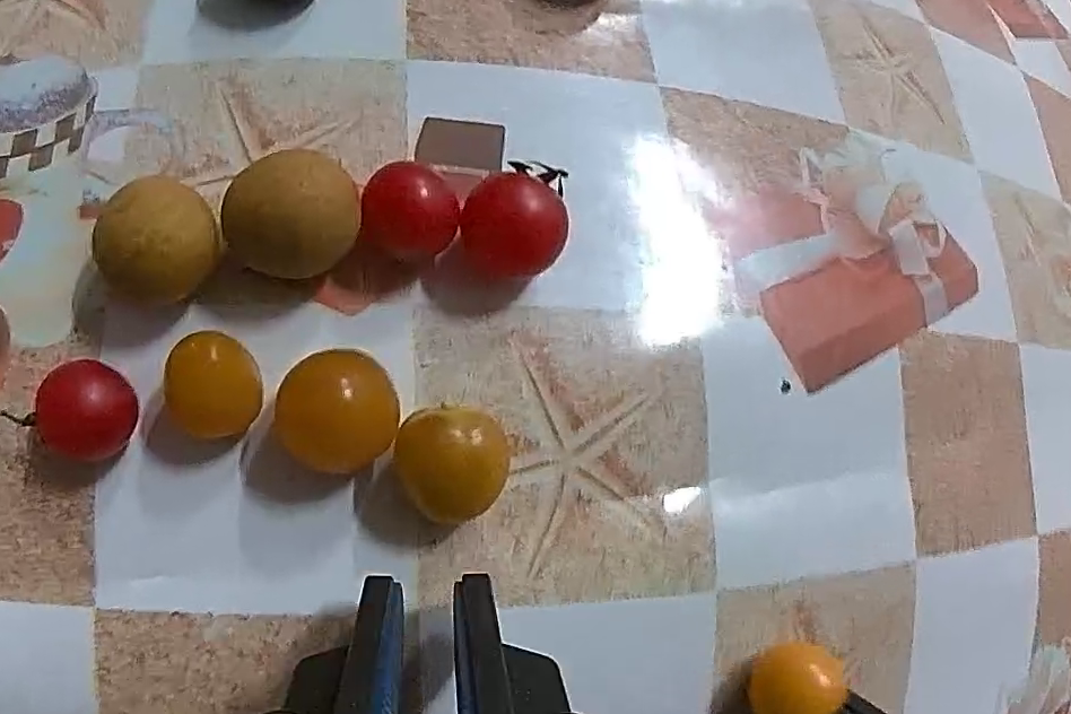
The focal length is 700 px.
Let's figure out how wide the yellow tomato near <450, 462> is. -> 2.2 centimetres.
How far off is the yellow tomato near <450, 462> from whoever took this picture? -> 12.5 centimetres.
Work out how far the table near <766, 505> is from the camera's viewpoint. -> 14.9 centimetres.
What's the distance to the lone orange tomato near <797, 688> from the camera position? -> 12.7 centimetres.
